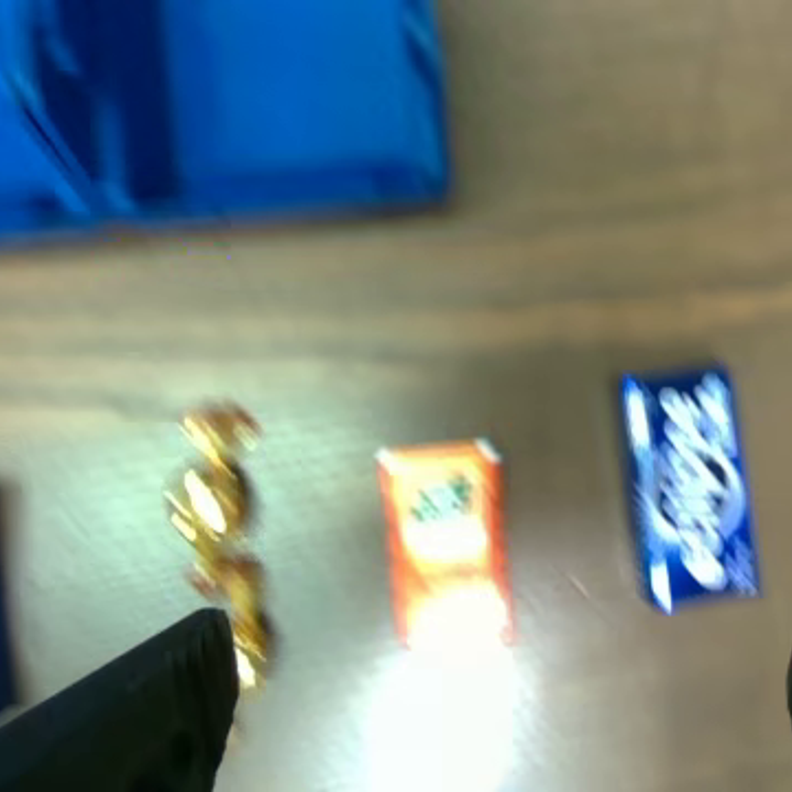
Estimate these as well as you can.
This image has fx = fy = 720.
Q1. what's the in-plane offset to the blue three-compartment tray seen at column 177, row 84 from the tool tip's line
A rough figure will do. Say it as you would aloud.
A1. Left one hundred twenty-three millimetres, up sixty-two millimetres.

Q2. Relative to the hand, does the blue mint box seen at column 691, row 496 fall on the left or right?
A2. Right.

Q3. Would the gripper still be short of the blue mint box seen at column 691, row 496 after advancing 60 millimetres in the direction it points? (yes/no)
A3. Yes.

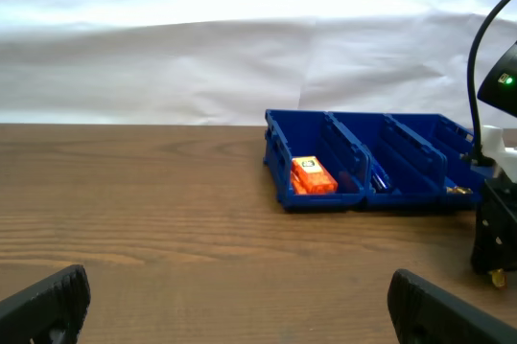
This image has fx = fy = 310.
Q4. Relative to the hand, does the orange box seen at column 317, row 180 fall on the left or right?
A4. Right.

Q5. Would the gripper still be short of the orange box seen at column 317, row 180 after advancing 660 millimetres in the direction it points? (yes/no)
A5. No.

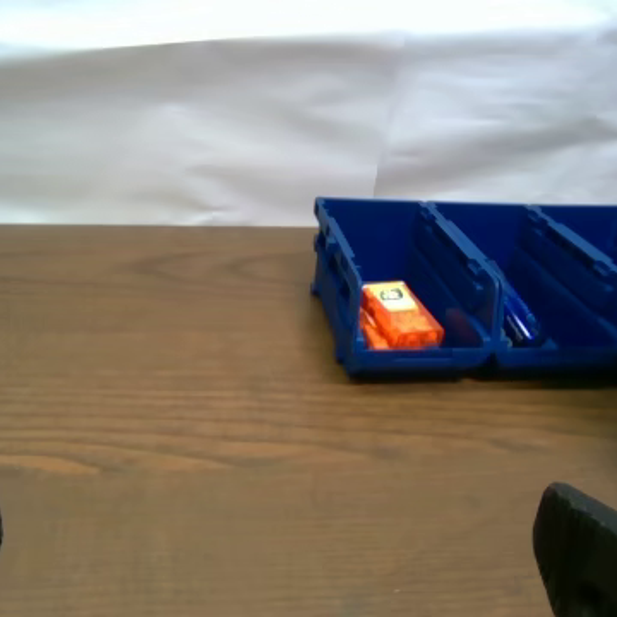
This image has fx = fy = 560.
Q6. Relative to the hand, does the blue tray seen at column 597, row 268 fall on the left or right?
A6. Right.

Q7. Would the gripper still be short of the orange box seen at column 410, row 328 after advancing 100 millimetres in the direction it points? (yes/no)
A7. Yes.

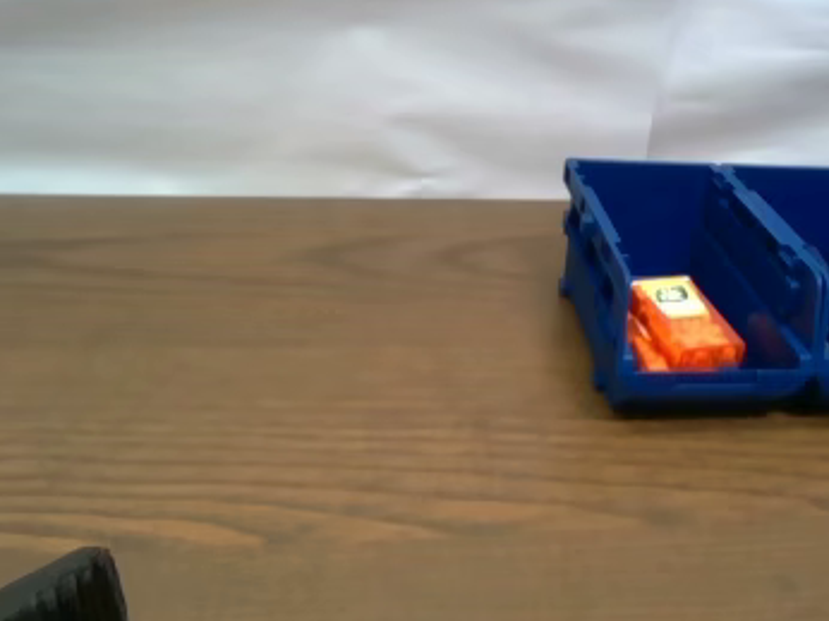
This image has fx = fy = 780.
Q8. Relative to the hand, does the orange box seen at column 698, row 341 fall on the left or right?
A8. Right.

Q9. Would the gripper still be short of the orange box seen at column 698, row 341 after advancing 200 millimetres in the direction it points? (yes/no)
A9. Yes.

